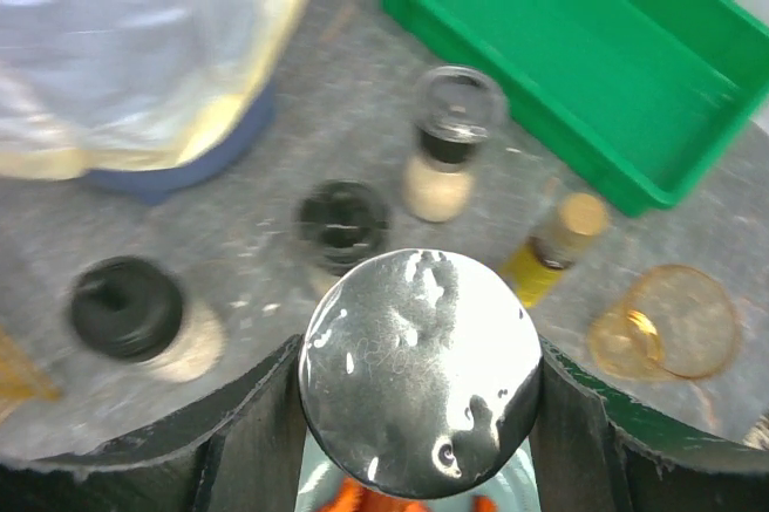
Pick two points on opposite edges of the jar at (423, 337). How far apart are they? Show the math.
Physical span ≈ 6.1 cm
Edges: (407, 498), (433, 250)
Apparent span = √((433 − 407)² + (498 − 250)²) = 249 px
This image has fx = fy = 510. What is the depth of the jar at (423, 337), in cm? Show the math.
Depth = focal length × physical span ÷ apparent span = 510 × 6.1 ÷ 249 = 12.5 cm
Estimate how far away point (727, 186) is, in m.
0.504
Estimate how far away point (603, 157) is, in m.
0.425
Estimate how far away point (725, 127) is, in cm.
46.5
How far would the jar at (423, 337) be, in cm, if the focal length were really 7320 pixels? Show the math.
Depth = focal length × physical span ÷ apparent span = 7320 × 6.1 ÷ 249 = 179.3 cm
